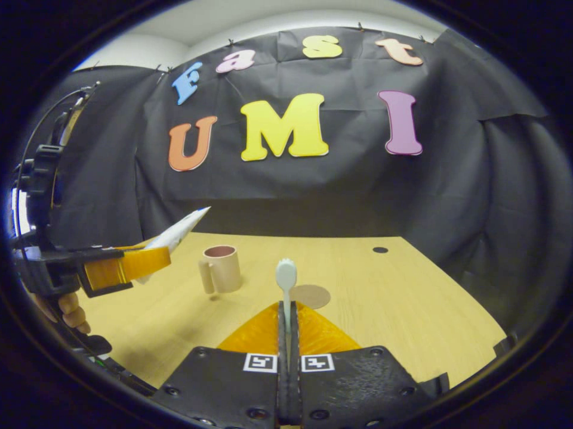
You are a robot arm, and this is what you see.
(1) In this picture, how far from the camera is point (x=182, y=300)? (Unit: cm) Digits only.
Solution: 30.1
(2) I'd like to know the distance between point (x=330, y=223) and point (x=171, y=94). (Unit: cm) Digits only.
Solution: 132.4
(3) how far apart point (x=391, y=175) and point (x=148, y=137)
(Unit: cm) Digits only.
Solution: 129.3
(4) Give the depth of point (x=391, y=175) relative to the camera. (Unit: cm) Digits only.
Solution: 61.9
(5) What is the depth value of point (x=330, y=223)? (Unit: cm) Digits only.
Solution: 72.0
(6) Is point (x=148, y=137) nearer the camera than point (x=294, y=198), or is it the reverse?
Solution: point (x=294, y=198)
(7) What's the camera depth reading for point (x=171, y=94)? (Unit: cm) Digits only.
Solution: 84.4
